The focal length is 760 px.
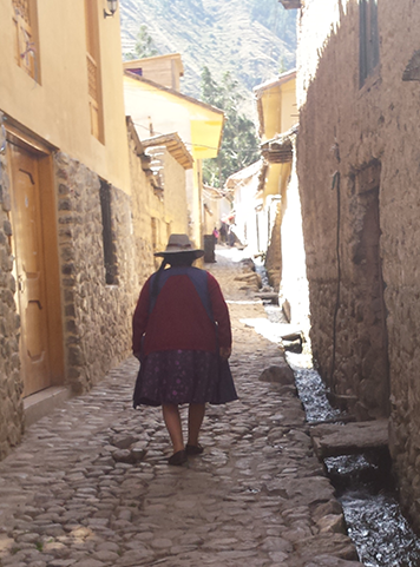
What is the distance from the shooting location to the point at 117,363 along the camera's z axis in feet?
35.1

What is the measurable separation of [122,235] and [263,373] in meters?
3.42

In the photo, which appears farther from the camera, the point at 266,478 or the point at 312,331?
the point at 312,331

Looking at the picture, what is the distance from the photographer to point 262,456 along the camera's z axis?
5.53m

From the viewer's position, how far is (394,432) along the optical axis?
17.1ft

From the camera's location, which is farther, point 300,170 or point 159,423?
point 300,170

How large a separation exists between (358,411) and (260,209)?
88.7ft

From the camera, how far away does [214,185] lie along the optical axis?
5773cm

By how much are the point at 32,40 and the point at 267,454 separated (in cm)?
445

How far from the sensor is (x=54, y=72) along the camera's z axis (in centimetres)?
788

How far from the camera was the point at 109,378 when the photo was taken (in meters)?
9.46

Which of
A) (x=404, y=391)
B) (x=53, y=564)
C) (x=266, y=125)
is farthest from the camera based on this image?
(x=266, y=125)

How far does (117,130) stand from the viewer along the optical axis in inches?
455

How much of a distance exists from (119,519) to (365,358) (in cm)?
335

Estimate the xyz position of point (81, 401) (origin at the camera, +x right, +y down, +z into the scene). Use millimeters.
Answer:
(-1304, 1201, 7863)

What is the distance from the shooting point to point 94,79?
10.5 meters

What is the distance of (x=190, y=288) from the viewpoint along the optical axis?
5563 mm

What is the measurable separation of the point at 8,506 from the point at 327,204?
5441 millimetres

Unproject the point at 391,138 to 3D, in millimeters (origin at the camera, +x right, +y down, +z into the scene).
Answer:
(1224, -981, 5104)

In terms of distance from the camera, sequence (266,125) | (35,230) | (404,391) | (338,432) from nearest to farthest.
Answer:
(404,391), (338,432), (35,230), (266,125)

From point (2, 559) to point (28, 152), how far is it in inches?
179

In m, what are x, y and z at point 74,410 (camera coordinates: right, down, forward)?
(-1.29, 1.22, 7.38)

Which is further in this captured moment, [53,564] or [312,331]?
[312,331]
